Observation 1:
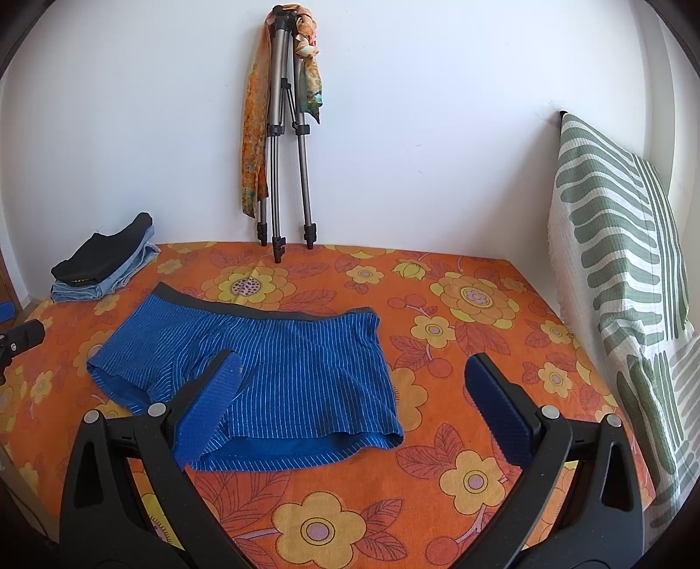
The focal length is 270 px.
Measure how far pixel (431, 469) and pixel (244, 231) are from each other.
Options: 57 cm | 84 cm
57 cm

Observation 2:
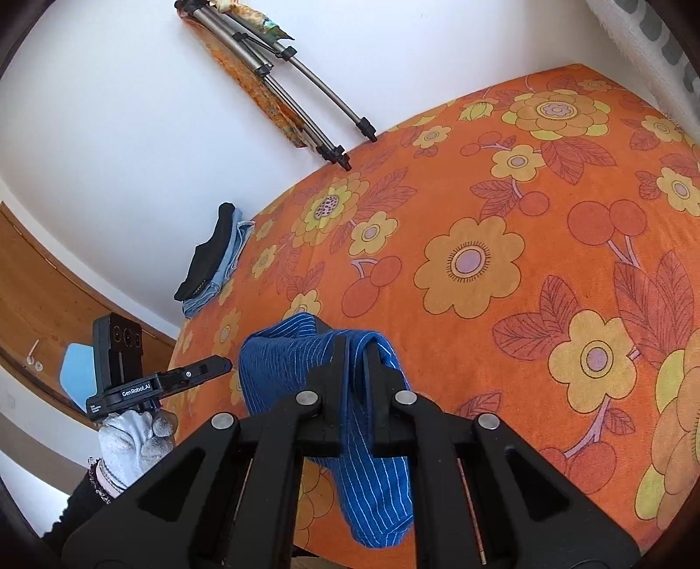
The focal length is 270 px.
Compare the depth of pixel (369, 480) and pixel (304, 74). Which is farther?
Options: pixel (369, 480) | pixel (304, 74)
pixel (304, 74)

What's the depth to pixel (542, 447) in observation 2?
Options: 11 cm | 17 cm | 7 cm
11 cm

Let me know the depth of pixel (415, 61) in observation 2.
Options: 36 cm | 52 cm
36 cm

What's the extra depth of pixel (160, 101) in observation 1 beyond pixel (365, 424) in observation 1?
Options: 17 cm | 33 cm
17 cm

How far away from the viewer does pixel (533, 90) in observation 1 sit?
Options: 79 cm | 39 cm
39 cm

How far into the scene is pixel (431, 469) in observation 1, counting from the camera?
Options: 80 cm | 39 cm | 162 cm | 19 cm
19 cm

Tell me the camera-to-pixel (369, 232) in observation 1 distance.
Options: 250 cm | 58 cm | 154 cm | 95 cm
58 cm

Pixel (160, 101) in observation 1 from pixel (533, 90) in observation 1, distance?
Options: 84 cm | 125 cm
84 cm

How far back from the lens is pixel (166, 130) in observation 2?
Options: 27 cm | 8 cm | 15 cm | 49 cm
49 cm

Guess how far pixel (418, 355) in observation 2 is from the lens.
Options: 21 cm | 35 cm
21 cm

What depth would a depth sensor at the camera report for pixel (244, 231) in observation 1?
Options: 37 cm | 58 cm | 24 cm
58 cm

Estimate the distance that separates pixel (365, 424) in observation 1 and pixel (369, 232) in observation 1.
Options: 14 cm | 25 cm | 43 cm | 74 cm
43 cm

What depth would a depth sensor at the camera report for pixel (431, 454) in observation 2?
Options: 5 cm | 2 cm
5 cm

